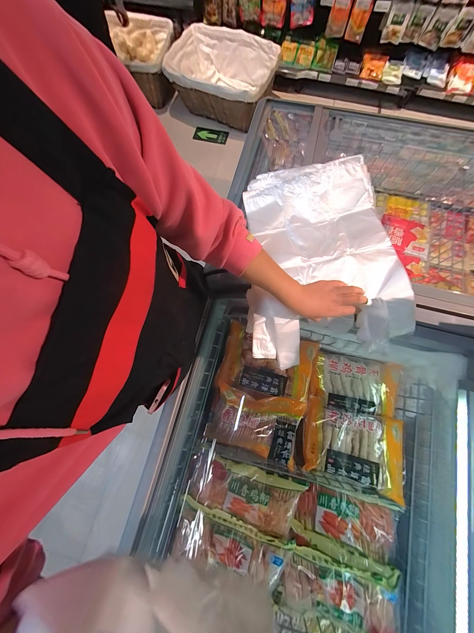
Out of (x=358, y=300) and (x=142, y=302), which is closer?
(x=142, y=302)

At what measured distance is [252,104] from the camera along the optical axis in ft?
5.26

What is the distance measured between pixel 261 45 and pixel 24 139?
264.7 cm

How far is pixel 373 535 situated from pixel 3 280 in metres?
1.01

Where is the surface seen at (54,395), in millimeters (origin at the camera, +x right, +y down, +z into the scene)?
(-154, 66, 197)

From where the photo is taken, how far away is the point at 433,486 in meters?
0.63

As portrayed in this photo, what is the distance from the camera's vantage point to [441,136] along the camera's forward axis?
3.144ft

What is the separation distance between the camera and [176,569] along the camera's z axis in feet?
0.76

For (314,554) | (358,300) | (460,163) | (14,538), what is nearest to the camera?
(14,538)

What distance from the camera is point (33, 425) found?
18.7 centimetres

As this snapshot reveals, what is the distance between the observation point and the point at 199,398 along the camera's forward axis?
0.72 meters

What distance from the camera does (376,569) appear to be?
64.6 cm

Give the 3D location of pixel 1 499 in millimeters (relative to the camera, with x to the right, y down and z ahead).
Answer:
(-193, 151, 195)

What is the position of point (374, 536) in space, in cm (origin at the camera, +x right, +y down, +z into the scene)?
(40.9, 64.5, 67.0)

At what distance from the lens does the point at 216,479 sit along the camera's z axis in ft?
2.32

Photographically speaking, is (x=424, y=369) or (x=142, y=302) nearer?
(x=142, y=302)

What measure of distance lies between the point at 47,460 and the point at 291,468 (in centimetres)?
70.4

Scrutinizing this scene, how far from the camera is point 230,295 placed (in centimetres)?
65.7

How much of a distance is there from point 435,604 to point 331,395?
0.51 metres

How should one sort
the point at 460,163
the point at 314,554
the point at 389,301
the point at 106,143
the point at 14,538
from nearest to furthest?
the point at 106,143 → the point at 14,538 → the point at 389,301 → the point at 314,554 → the point at 460,163

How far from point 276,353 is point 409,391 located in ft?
1.94

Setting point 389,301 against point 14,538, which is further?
point 389,301

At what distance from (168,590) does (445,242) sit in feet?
4.74
